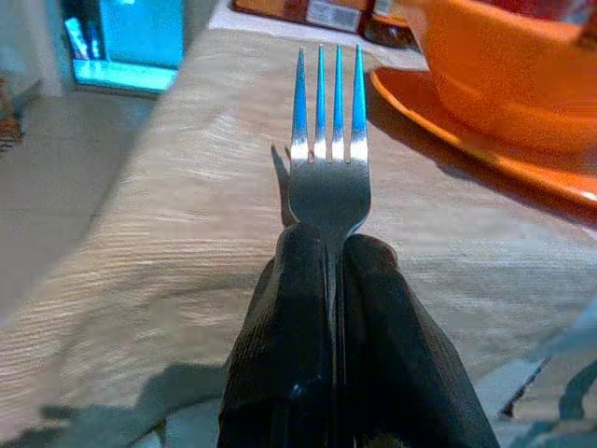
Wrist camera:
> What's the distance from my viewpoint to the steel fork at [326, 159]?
Roughly 130 mm from the viewpoint.
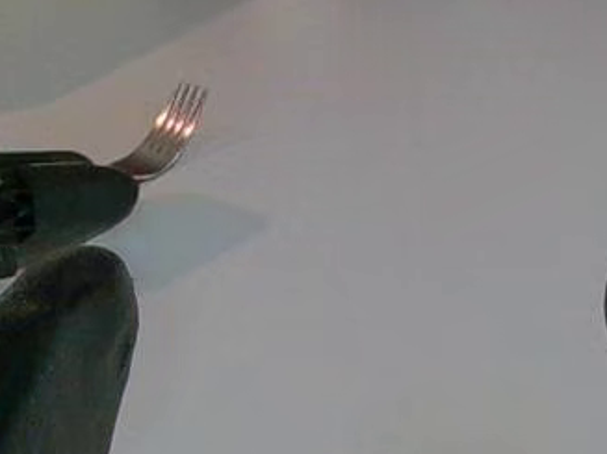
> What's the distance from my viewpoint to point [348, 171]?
Roughly 318 mm from the viewpoint.
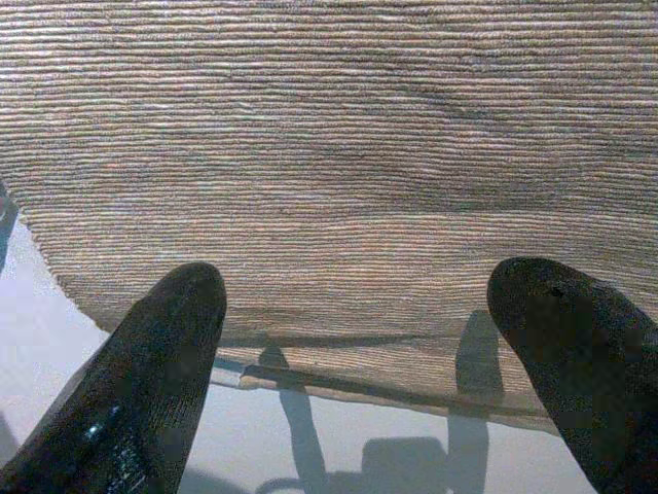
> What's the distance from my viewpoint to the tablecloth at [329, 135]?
Roughly 97 mm from the viewpoint.
